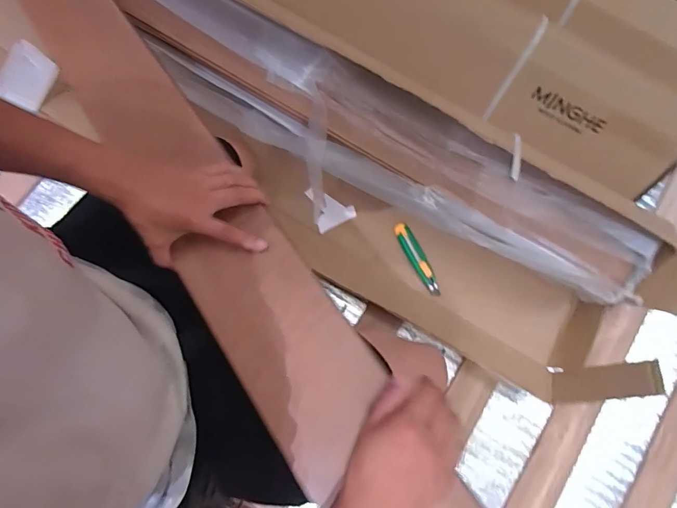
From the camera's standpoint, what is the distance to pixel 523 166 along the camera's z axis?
2.290 ft

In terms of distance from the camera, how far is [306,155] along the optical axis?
0.756 metres

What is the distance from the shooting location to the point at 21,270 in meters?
0.293

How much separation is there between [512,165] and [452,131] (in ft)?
0.392

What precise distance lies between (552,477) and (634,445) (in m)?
0.174

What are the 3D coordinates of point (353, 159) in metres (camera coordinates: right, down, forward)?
(0.028, -0.178, 0.768)

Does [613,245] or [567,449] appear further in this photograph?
[567,449]

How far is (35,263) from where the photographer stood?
31.2cm

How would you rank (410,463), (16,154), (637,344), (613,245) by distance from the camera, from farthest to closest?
1. (637,344)
2. (613,245)
3. (16,154)
4. (410,463)

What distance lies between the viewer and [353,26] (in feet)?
2.836

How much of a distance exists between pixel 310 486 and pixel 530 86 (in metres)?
0.725

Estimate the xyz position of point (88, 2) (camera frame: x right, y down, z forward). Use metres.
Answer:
(-0.428, -0.429, 0.698)

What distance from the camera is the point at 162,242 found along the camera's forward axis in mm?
493

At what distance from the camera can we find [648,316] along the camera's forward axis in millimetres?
854

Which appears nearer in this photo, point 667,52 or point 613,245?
point 613,245

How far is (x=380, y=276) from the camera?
0.830 meters

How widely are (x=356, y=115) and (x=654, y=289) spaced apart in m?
0.649

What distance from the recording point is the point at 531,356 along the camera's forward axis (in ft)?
2.707

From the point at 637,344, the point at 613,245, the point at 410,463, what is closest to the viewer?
the point at 410,463

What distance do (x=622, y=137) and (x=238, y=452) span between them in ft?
2.615

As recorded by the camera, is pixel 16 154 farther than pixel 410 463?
Yes

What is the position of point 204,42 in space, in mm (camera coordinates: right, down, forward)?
(-258, -405, 785)

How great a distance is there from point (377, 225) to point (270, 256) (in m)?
0.404
